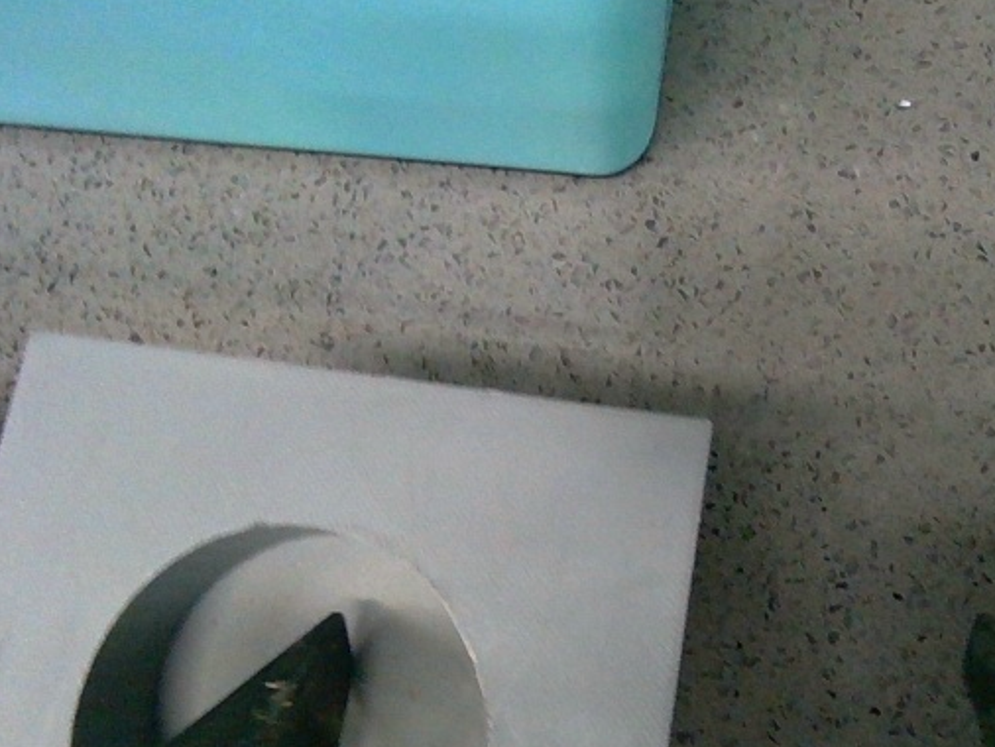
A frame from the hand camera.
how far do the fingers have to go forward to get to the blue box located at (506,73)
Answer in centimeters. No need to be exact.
8 centimeters ahead.
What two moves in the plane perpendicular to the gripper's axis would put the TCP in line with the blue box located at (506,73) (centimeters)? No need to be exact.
It's 2 centimeters left and 6 centimeters up.
